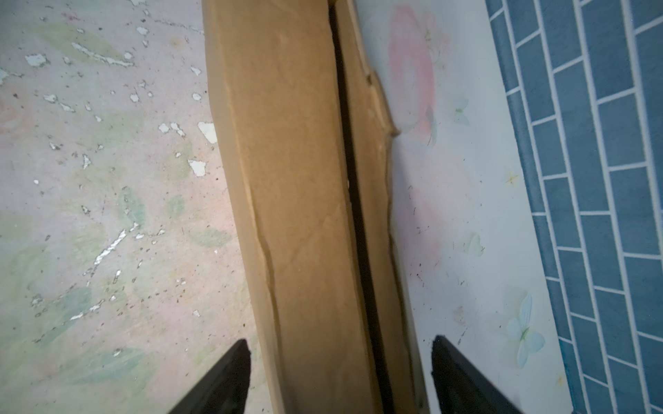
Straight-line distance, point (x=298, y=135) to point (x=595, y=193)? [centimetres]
About 50.2 centimeters.

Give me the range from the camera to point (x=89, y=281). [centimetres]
About 19.2 centimeters.

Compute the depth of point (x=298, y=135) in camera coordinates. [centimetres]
About 8.7 centimeters.

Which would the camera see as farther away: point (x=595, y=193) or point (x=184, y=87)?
Point (x=595, y=193).

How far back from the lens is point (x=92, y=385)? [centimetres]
About 19.2 centimeters.

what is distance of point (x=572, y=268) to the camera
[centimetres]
About 42.4 centimeters.

